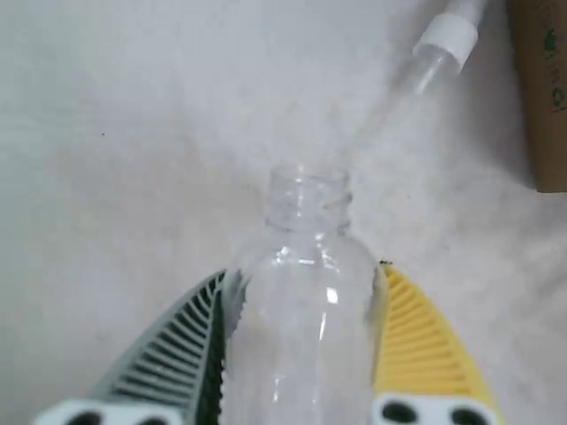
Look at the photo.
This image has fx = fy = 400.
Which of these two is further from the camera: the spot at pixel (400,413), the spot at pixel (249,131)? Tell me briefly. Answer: My answer is the spot at pixel (249,131).
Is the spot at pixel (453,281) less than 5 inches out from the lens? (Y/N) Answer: N
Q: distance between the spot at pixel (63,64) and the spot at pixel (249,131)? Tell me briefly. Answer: Approximately 4.0 inches.
